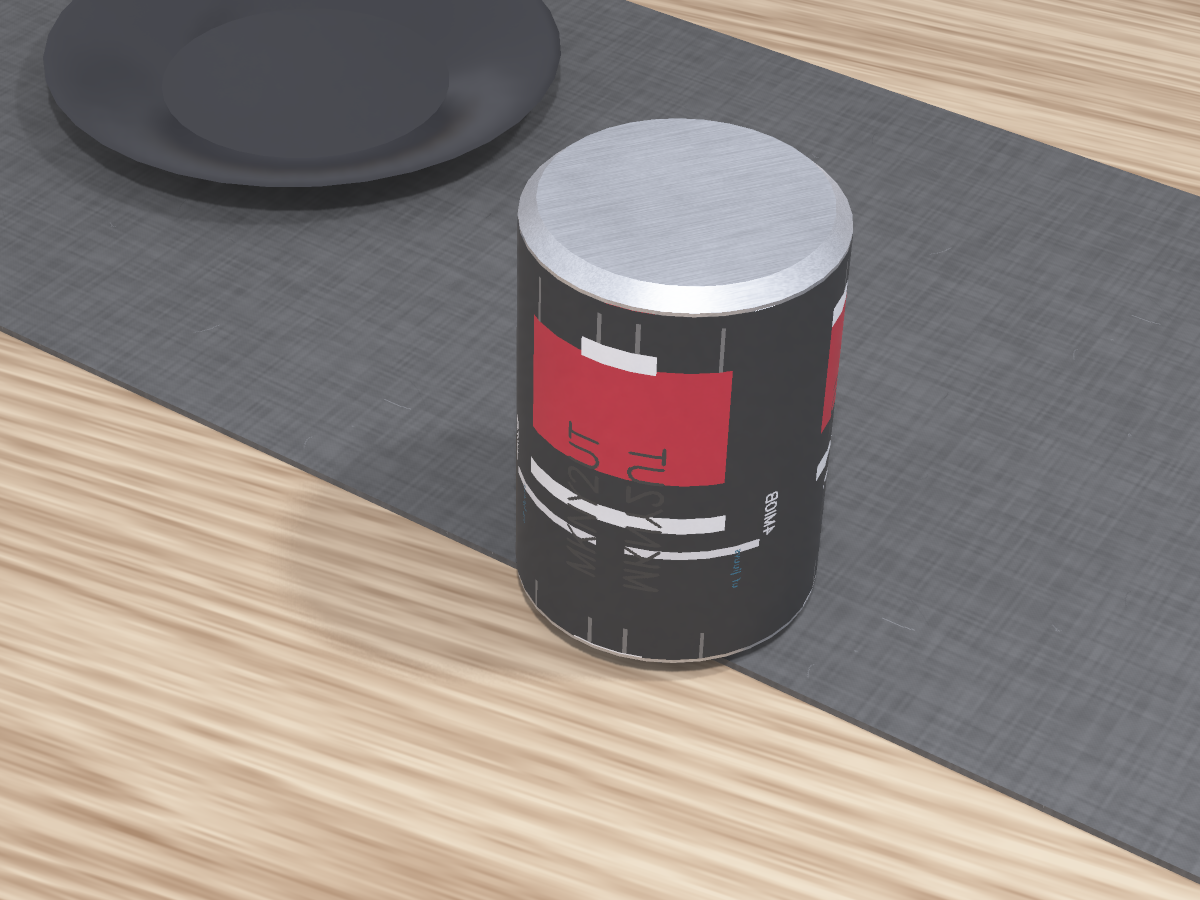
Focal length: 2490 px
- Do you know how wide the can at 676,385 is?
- Approximately 72 mm.
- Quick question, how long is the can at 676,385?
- My estimate is 126 mm.
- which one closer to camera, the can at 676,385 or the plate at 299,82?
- The can is the nearer one.
